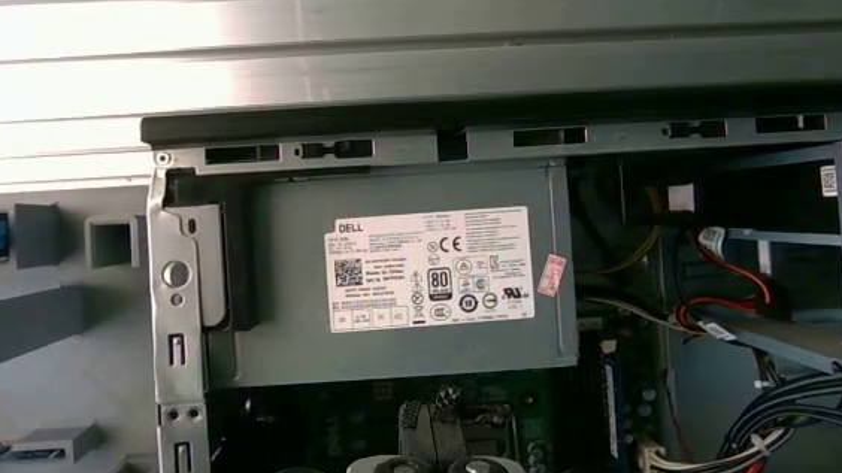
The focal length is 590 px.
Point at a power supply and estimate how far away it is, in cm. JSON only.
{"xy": [409, 281], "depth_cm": 22.2}
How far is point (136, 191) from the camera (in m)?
0.37
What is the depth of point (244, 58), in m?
0.38
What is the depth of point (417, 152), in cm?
21.3
